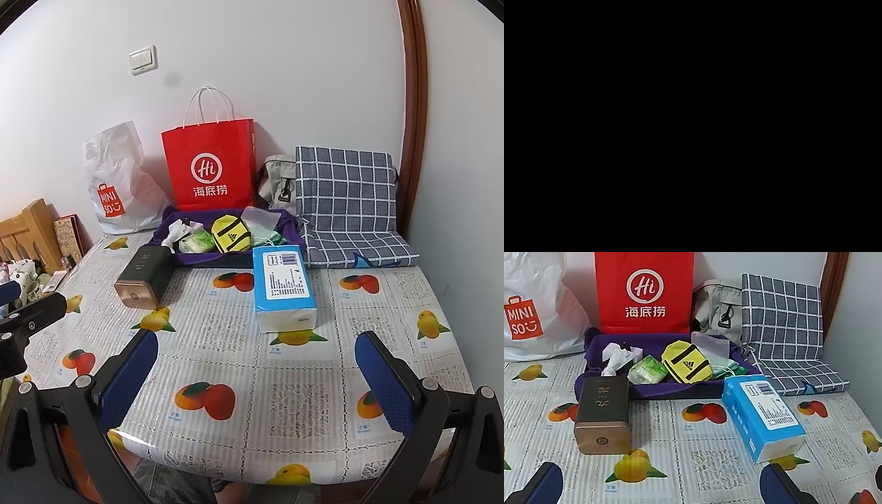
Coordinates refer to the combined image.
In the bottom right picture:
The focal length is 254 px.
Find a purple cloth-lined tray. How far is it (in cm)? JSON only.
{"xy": [594, 352], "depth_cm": 55.0}
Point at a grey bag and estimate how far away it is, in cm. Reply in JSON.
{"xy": [714, 305], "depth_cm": 61.0}
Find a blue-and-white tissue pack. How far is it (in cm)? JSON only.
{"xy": [764, 417], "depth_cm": 37.5}
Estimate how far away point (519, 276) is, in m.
0.415
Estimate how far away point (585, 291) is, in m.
0.643
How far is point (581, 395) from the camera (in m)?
0.393
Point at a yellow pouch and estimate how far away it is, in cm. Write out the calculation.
Pixel: (686, 363)
Edge pixels: (672, 376), (701, 352)
Apparent size = sqrt((701 - 672)**2 + (376 - 352)**2) = 38 px
Real size ~ 7.9 cm
Depth = focal length * real size / apparent size = 254 * 7.9 / 38 = 52.8 cm
